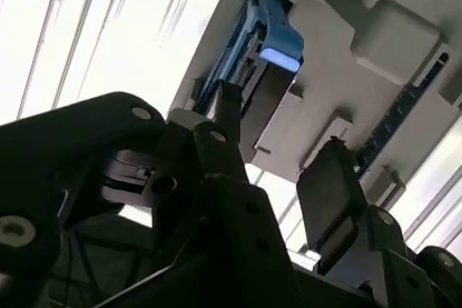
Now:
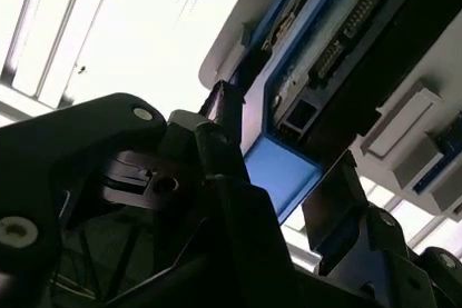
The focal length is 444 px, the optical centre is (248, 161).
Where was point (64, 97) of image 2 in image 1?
hidden
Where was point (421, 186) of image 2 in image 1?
hidden
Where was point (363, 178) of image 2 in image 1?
hidden
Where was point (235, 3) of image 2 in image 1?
[188, 66]
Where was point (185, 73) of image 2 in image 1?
hidden
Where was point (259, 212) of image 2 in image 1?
on the gripper
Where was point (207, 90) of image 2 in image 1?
hidden
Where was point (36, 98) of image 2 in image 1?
hidden
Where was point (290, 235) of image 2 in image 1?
hidden
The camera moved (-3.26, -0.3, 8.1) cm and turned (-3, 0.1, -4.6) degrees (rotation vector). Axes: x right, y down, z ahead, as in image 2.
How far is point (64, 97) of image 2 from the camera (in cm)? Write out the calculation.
Same point in image 1: hidden, so can't triangulate
Depth by eye ≈ 29.9 cm
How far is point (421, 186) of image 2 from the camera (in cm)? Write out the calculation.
Same point in image 1: hidden, so can't triangulate
Depth by eye ≈ 28.4 cm
